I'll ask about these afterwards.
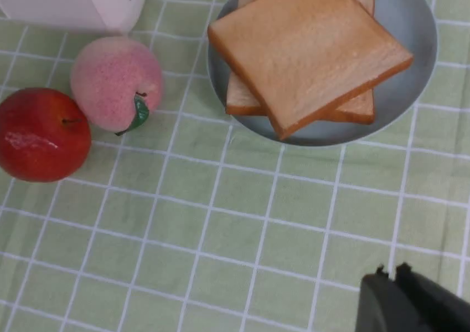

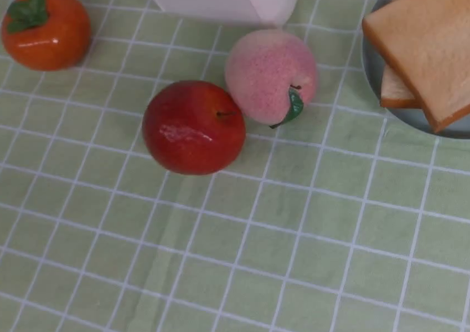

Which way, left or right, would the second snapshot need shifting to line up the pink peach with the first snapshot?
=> left
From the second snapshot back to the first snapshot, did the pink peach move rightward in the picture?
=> no
